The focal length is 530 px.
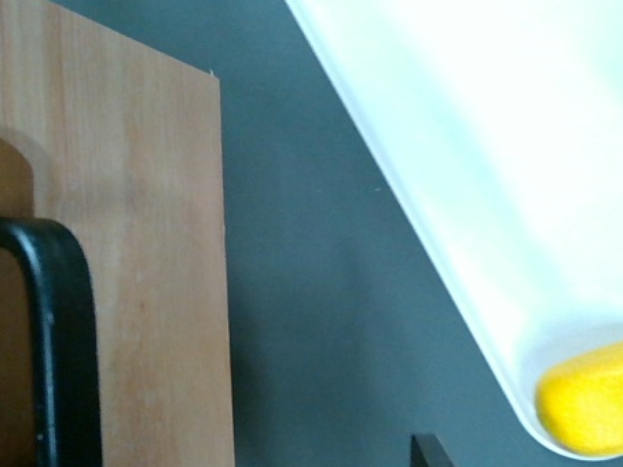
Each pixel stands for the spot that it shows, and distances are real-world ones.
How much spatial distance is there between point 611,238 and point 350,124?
173 millimetres

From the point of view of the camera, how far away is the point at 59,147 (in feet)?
0.520

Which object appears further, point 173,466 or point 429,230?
point 429,230

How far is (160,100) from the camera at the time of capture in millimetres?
198

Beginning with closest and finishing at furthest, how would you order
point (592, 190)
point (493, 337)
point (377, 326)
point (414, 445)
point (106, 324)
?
1. point (414, 445)
2. point (106, 324)
3. point (592, 190)
4. point (493, 337)
5. point (377, 326)

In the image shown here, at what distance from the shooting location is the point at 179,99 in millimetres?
207

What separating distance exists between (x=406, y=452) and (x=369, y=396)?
0.142 ft

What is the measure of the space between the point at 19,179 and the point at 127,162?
43 millimetres

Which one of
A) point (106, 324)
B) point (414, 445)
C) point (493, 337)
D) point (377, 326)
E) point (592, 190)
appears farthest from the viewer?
point (377, 326)

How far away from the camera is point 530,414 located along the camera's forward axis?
1.033 feet

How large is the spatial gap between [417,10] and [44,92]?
262 mm

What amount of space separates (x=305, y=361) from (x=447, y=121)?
0.625 feet

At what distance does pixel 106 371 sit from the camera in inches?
6.34

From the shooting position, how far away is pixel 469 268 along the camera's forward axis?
0.332 metres

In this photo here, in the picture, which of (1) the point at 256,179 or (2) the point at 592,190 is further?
(1) the point at 256,179

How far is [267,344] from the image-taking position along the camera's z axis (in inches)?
15.60

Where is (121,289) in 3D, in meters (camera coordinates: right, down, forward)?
(-0.063, 0.018, 0.171)

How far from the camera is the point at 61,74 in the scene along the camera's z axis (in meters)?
0.163

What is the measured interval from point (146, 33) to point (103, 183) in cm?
32.8

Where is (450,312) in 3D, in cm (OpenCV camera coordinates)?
(8.7, 5.0, 33.7)

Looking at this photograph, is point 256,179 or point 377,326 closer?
point 377,326

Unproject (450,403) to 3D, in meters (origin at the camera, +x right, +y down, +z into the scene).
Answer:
(0.088, 0.108, 0.336)

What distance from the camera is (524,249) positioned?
318 millimetres
